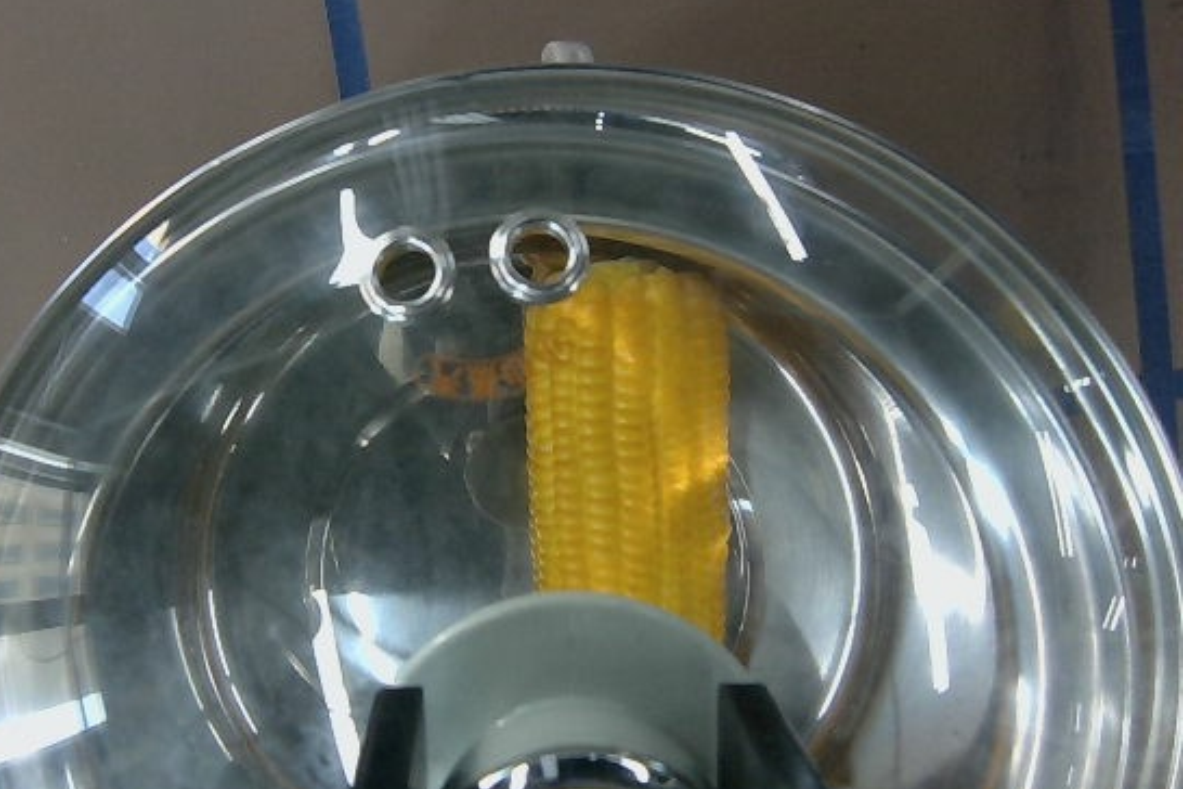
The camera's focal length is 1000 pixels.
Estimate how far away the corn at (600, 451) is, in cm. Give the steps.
Actual size ≈ 4.8 cm
Opposite edges: (527, 451), (729, 451)
Size in pixels = 729 - 527 = 202 px
Distance = focal length · actual size / size in pixels = 1000 · 4.8 / 202 = 23.8 cm
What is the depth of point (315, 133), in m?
0.195
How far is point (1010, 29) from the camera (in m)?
0.309
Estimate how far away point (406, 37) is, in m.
0.316
